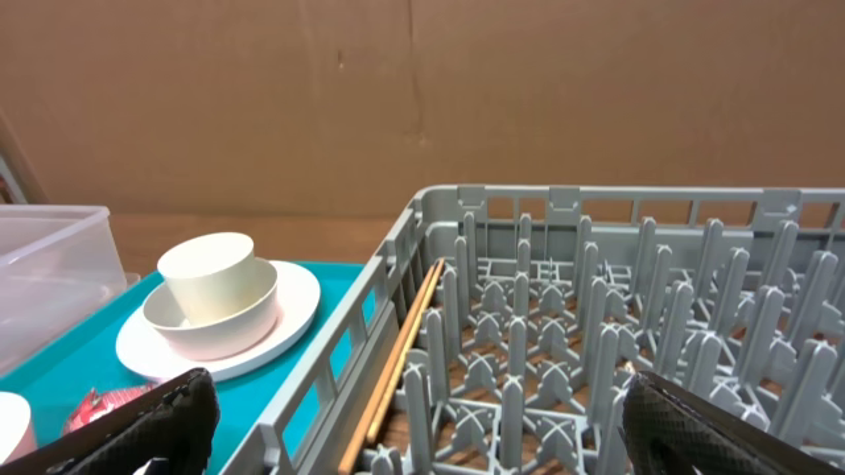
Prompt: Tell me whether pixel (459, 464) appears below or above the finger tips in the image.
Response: below

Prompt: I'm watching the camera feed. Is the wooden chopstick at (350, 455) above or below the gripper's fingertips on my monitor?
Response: below

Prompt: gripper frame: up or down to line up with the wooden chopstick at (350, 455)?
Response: down

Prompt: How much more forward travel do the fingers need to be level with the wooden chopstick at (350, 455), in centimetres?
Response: 10.6 centimetres

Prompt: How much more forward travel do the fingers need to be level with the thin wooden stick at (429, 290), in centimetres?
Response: 29.1 centimetres

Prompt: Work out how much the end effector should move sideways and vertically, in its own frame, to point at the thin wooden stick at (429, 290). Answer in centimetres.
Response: 0.9 centimetres right, 15.4 centimetres down

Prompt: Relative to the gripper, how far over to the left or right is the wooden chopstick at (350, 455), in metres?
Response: 0.042 metres left

